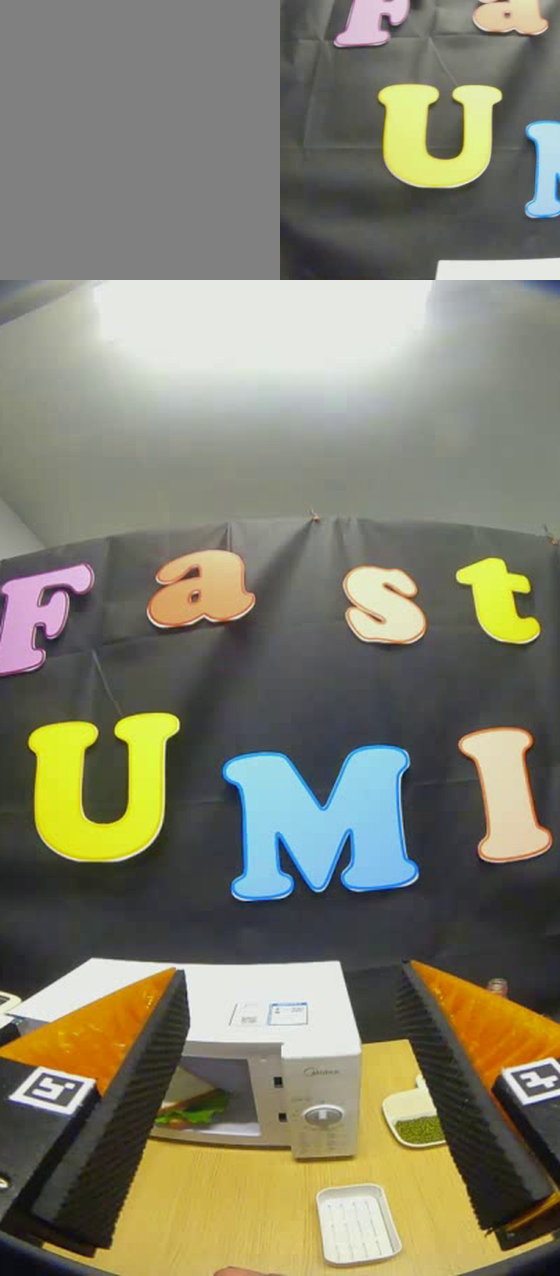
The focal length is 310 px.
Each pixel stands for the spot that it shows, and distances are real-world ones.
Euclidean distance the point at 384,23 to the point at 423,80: 28.7 centimetres
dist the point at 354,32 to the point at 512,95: 57.4 centimetres
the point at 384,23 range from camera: 98.7 centimetres
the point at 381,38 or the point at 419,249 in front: The point at 419,249
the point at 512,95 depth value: 91.7 centimetres
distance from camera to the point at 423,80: 93.4 centimetres
